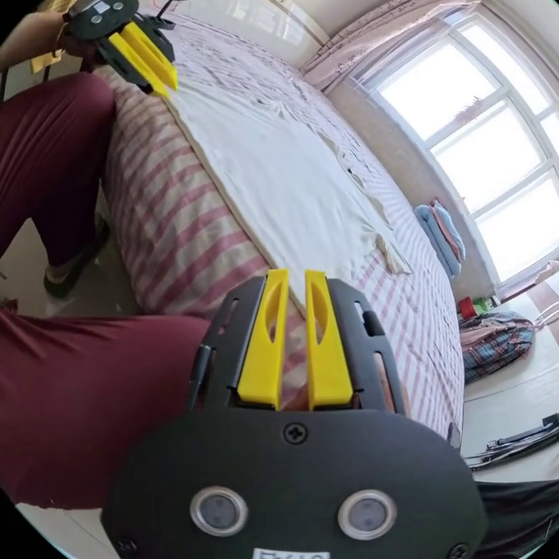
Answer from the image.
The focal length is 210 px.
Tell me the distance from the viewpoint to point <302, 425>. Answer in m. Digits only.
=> 0.047
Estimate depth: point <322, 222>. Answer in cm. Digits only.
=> 40.3
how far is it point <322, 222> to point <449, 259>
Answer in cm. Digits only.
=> 173.3
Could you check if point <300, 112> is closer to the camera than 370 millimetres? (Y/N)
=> N
